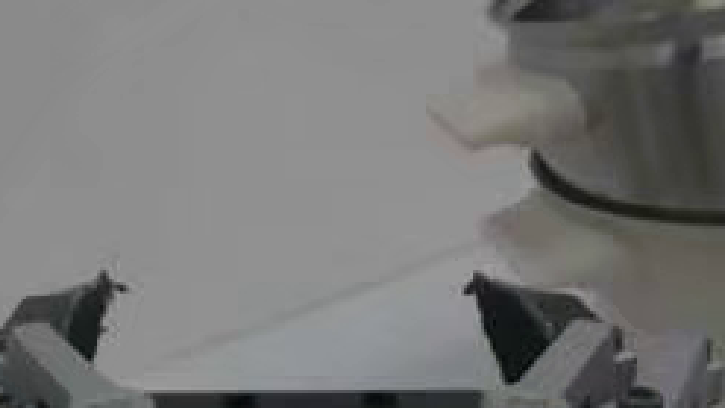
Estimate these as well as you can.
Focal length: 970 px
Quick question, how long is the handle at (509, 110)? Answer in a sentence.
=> A ruler laid along the handle at (509, 110) would read about 54 mm.
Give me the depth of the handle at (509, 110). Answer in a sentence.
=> The image puts the handle at (509, 110) at a depth of 334 mm.
